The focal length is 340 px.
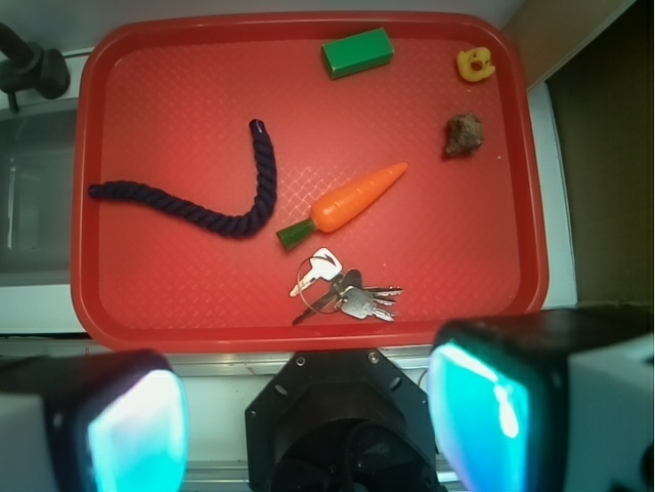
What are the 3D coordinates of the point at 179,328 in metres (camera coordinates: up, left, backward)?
(-0.067, 0.114, -0.291)

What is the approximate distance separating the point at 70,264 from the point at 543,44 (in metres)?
0.470

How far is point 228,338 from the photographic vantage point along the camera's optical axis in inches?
10.94

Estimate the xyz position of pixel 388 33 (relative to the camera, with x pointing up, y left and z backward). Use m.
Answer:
(0.208, -0.074, -0.312)

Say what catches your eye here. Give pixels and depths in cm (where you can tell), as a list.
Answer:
- blue rope [204,211]
- red tray [113,91]: 31.2 cm
- yellow duck [474,66]: 29.7 cm
- toy carrot [353,200]: 28.3 cm
- rock [466,135]: 28.6 cm
- keys [346,294]: 28.7 cm

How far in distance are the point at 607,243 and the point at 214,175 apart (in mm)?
347

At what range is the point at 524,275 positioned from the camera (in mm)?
291

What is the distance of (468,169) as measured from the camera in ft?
0.990

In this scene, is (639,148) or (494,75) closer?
(639,148)

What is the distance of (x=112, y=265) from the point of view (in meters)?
0.296

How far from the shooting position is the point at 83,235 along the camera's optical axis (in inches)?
11.37

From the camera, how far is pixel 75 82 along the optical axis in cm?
32.6

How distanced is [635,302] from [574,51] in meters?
0.204

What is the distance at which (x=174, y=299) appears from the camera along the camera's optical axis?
0.960 ft

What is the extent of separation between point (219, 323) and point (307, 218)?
118mm

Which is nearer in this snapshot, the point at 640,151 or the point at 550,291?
the point at 640,151

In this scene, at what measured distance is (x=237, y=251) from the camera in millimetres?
296
